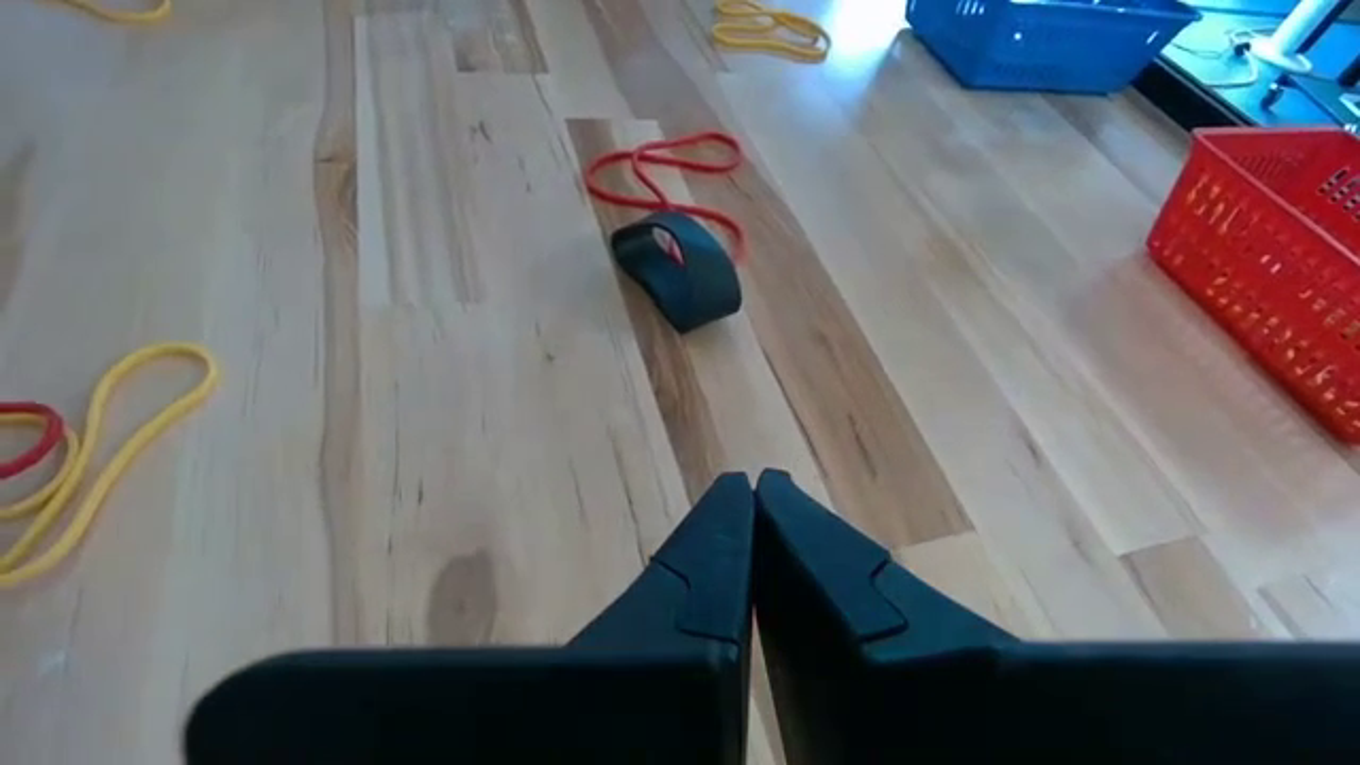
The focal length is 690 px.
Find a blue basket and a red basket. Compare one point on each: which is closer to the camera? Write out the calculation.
Blue basket: pixel (1074, 45), depth: about 41.2 cm
Red basket: pixel (1254, 241), depth: about 29.0 cm
Compare the depths: 29.0 < 41.2
Answer: red basket
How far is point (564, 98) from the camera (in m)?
0.328
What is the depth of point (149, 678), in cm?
14.8
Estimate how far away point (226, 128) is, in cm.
26.8
